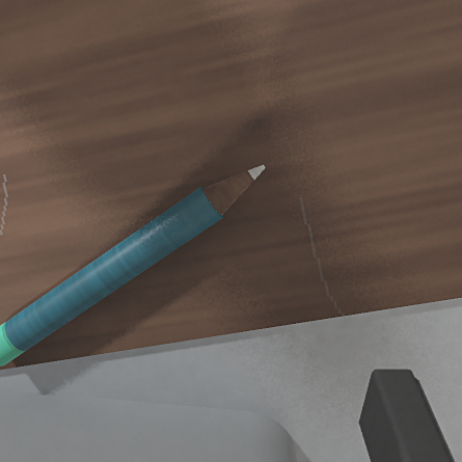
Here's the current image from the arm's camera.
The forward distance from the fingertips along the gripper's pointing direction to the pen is 46 millimeters.
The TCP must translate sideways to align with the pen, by 7 millimeters to the left.
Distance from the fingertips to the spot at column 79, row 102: 83 millimeters.
